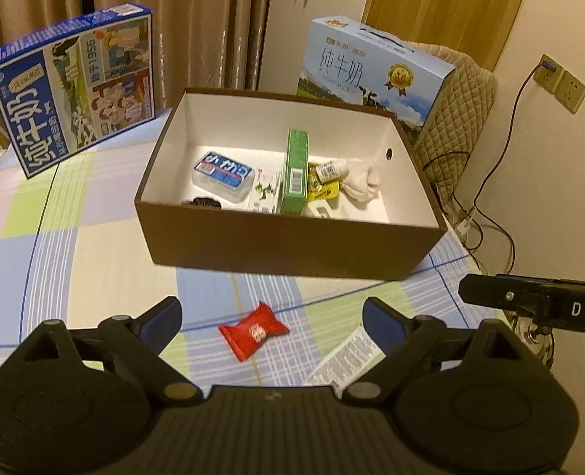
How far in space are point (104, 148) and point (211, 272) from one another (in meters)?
0.320

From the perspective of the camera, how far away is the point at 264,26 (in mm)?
1169

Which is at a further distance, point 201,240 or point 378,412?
point 201,240

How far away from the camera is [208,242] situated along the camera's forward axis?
327mm

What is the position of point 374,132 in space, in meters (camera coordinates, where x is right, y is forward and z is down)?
(0.141, 0.498, -0.175)

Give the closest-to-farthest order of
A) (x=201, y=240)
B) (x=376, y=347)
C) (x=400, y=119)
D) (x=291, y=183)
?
(x=201, y=240)
(x=376, y=347)
(x=291, y=183)
(x=400, y=119)

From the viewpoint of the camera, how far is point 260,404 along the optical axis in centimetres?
5.7

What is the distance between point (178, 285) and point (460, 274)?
0.415m

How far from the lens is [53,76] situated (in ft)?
1.035

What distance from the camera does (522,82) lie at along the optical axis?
0.642m

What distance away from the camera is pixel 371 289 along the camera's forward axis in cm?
40.7

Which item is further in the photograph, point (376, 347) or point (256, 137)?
point (256, 137)

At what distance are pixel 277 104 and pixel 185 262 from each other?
0.895ft

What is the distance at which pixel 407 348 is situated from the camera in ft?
0.259

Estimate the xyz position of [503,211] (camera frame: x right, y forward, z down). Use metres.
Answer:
(0.663, 0.819, -0.074)

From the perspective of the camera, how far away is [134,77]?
1.420ft

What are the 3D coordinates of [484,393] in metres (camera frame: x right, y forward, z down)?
(0.043, 0.054, 0.035)

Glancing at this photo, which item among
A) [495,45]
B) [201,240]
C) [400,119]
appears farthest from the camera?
[495,45]

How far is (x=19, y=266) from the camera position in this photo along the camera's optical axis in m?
0.309

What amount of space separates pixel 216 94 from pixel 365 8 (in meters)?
0.399

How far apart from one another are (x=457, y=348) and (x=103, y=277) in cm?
38.4

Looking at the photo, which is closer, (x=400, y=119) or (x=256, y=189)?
(x=256, y=189)

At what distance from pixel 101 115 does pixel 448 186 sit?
39.71 inches
